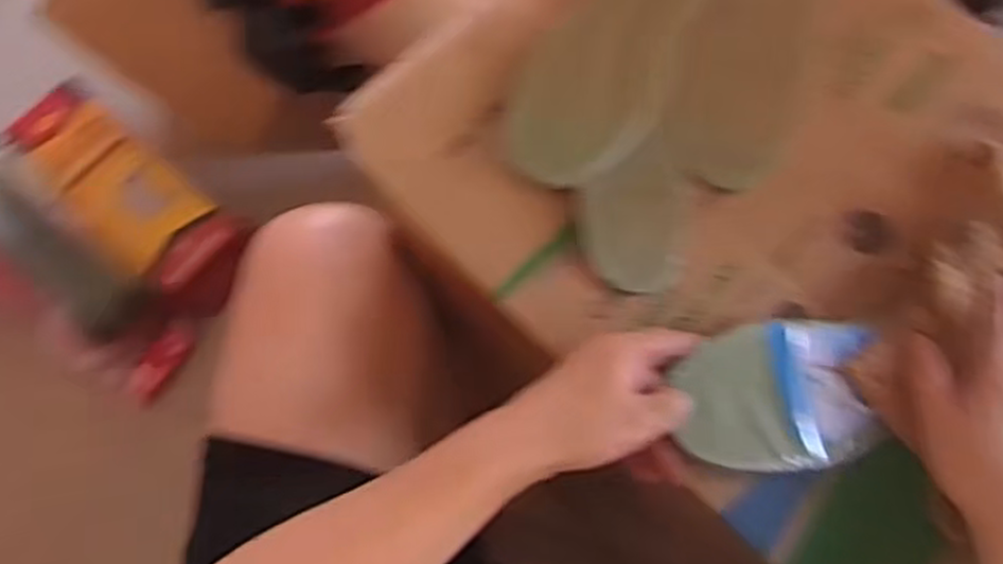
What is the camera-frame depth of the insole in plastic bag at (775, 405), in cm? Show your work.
Opposite edges: (674, 435), (879, 434)
Real size parallel to the image plane ≈ 12.4 cm
Size in the image = √((879 - 674)² + (435 - 434)²) = 205 px
Focal length ≈ 810 px
Distance = focal length × real size / size in the image = 810 × 12.4 / 205 = 49.0 cm
